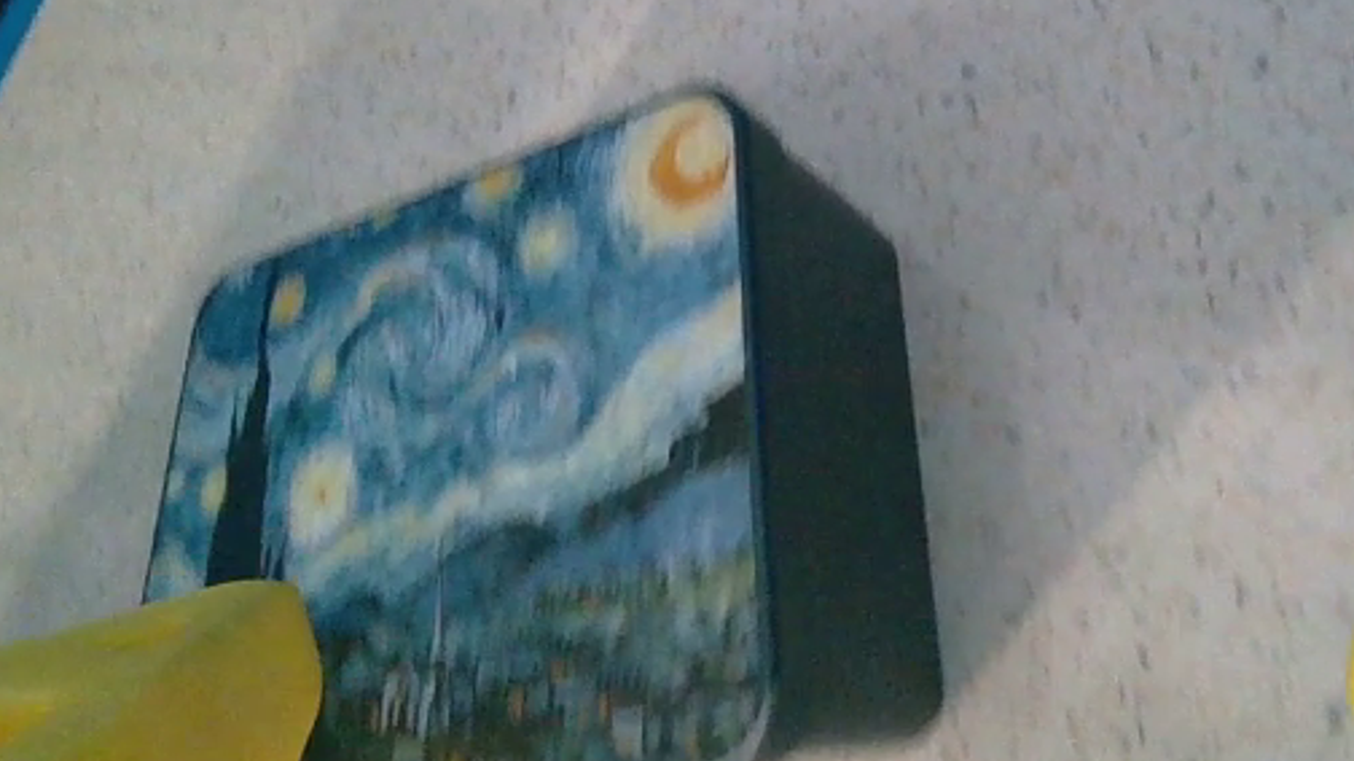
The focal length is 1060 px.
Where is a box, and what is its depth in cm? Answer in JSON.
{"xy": [560, 426], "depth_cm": 20.2}
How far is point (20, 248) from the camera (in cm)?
51.4
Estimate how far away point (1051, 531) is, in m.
0.225
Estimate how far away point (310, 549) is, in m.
0.225
